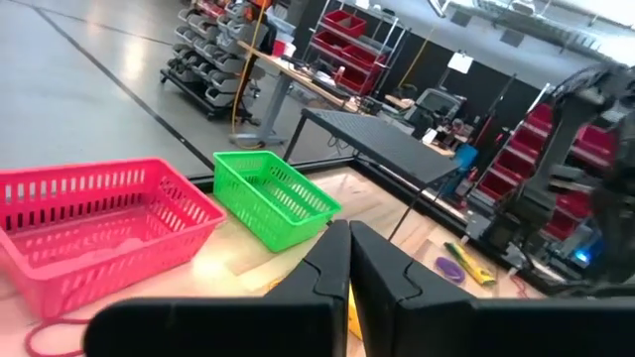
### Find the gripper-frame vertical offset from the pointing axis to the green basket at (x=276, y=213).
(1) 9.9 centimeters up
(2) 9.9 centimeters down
2

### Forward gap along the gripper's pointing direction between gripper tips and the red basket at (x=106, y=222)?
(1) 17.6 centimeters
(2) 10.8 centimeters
1

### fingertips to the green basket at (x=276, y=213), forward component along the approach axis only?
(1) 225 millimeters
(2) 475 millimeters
1

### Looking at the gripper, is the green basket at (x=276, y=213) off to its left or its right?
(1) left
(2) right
1

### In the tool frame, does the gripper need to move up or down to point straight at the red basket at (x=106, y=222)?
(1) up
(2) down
2

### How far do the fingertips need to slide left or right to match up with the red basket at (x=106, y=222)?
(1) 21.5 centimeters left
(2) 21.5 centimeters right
1

